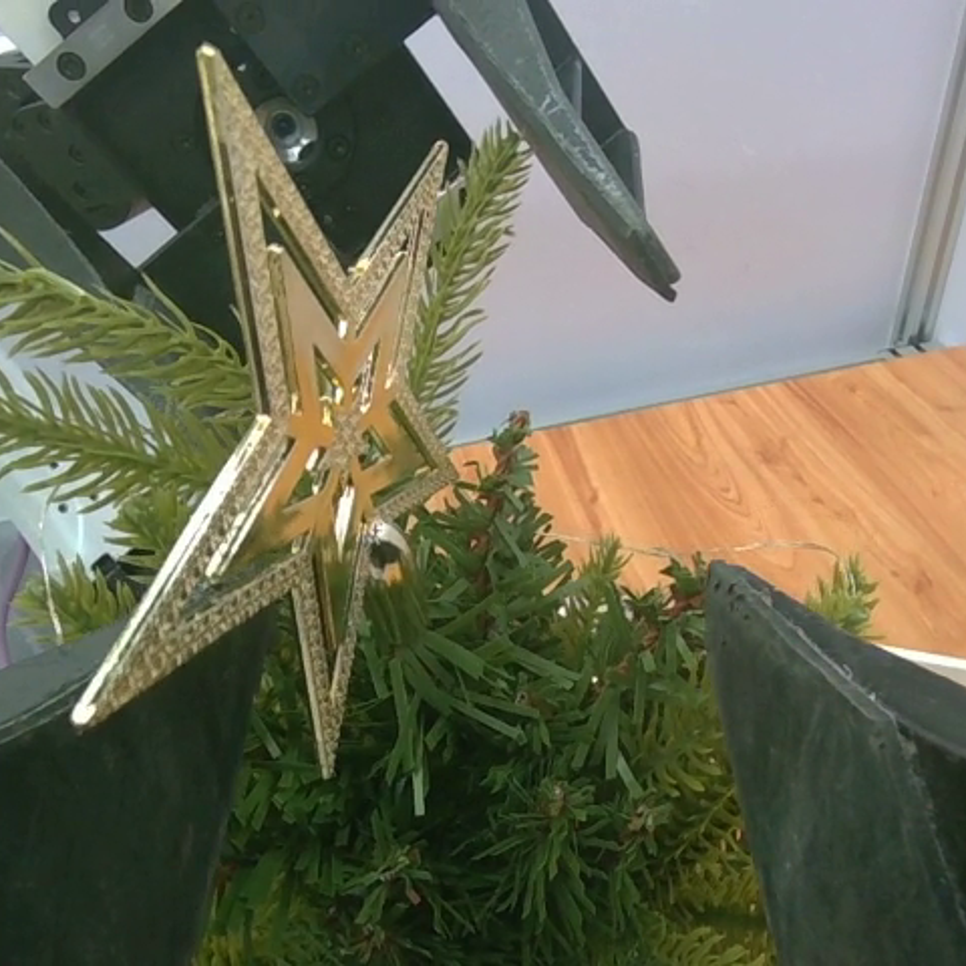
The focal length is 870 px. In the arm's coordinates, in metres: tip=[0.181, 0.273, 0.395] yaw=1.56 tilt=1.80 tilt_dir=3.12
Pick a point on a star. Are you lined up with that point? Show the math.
Star: at (312, 423)
Going straight down, the gripper lands: below the picture
Error right in the picture ≈ -0.017 m
Error up in the picture ≈ -0.022 m (as if seen from straight overhead; perspective puts the point's pixel above the landing spot)
Picture right, in the arm's axes = (cos(yaw), sin(yaw)) = (cos(1.56), sin(1.56)) = (0.011, 1.000)
Picture up, in the arm's axes = (-sin(yaw), cos(yaw)) = (-1.000, 0.011)
Move = error right × picture right + error up × picture up = -0.017 × (0.011, 1.000) + (-0.022) × (-1.000, 0.011) = (0.022, -0.017) m
Goal = tip + move = (0.181, 0.273) + (0.022, -0.017) = (0.203, 0.256) m
Distance to move = √(0.022² + (-0.017)²) = 0.028 m
Lined up (within 0.02 m)? 0.028 ≥ 0.02, so no
